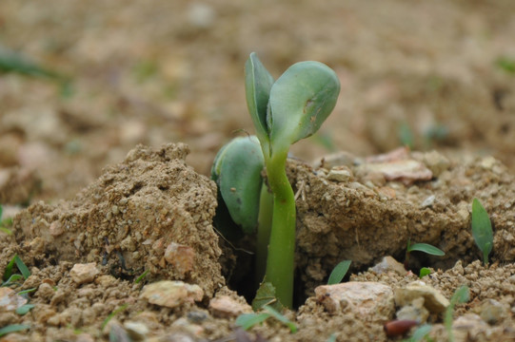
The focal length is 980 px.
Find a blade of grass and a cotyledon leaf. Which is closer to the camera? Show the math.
Blade of grass: at (250, 319), depth ≈ 19.3 cm
Cotyledon leaf: at (240, 180), depth ≈ 22.6 cm
Comparison: 19.3 < 22.6
Closer: blade of grass
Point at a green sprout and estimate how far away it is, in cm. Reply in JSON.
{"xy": [272, 141], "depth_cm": 20.7}
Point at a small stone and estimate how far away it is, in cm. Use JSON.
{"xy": [358, 299], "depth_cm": 20.4}
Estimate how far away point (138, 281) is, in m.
0.207
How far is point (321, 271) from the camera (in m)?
0.234
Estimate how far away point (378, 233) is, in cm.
23.3
